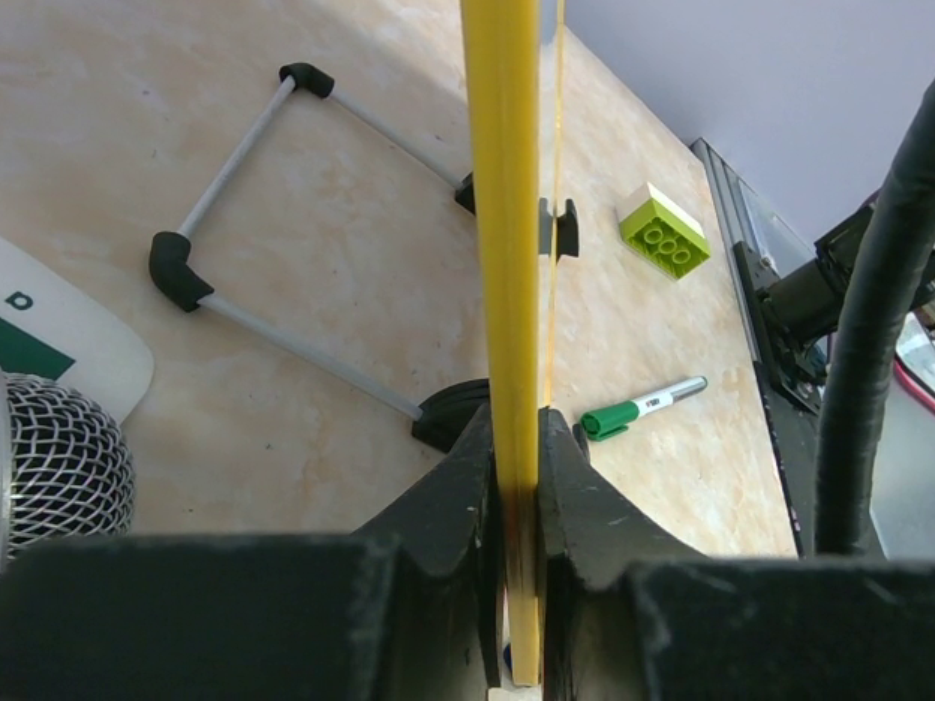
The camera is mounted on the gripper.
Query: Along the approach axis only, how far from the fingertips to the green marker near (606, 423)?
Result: ~8.7 cm.
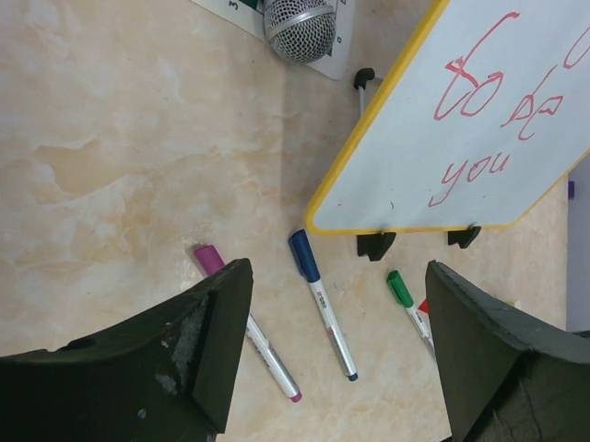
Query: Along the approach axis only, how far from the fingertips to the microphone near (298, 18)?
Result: ~18.8 cm.
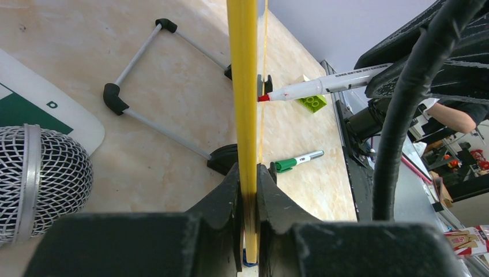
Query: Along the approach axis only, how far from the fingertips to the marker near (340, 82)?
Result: ~3.3 cm.
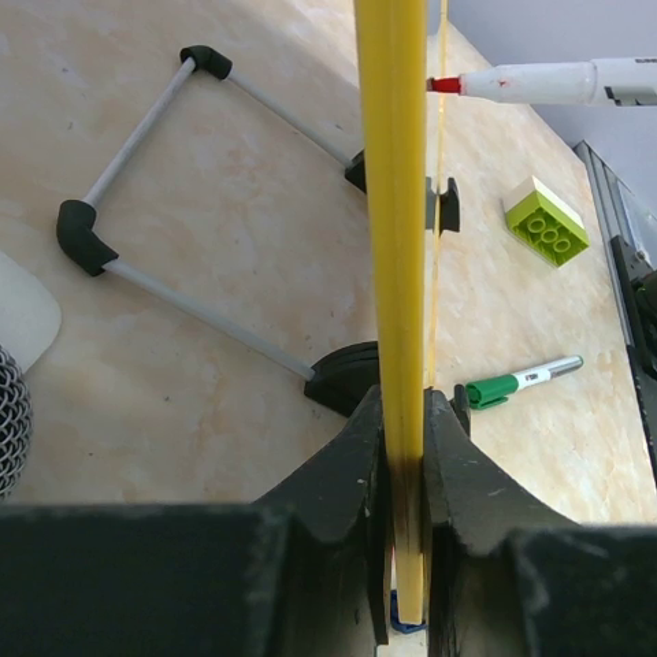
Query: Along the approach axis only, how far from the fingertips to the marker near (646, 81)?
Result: ~4.4 cm.
